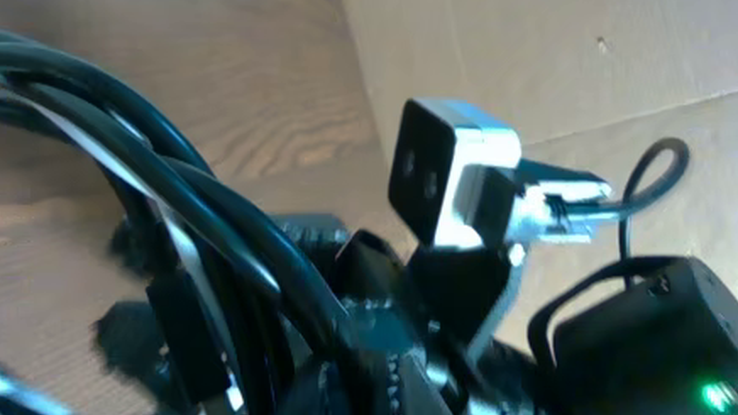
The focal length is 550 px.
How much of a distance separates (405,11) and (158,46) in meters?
0.475

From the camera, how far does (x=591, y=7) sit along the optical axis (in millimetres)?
762

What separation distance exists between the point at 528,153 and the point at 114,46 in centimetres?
59.9

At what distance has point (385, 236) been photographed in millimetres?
867

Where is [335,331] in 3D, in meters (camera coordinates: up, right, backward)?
(-0.022, -0.006, -0.100)

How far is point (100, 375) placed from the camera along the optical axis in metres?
0.386

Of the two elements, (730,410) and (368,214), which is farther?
(368,214)

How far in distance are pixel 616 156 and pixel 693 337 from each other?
670 mm

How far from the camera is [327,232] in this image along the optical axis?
211 mm

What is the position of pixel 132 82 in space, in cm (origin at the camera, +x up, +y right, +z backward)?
(10.7, -20.2, -46.3)

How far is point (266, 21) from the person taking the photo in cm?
67.6

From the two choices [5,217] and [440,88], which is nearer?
[5,217]

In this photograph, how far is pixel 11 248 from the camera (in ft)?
1.134

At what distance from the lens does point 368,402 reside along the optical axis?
0.284 ft

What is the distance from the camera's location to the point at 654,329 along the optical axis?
19.0 centimetres

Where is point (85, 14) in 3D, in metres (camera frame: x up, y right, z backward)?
(0.155, -0.227, -0.431)

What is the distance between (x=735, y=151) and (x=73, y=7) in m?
0.790

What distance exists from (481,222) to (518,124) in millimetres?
704

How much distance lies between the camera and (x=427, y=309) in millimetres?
195

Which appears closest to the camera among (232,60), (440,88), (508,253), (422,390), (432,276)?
(422,390)

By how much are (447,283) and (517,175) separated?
0.162 feet

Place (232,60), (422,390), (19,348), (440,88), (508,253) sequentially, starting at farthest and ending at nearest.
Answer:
(440,88)
(232,60)
(19,348)
(508,253)
(422,390)

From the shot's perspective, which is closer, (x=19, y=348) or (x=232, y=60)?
(x=19, y=348)
